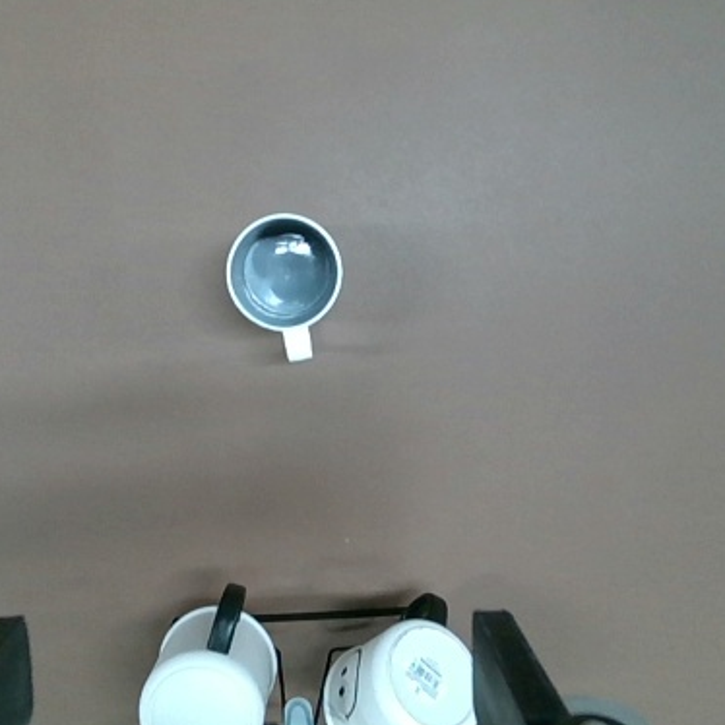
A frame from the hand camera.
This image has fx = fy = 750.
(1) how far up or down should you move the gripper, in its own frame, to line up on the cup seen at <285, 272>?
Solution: 0.074 m up
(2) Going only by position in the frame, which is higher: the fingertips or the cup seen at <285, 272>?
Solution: the cup seen at <285, 272>
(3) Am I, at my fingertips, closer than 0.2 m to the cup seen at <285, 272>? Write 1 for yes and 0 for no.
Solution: 0
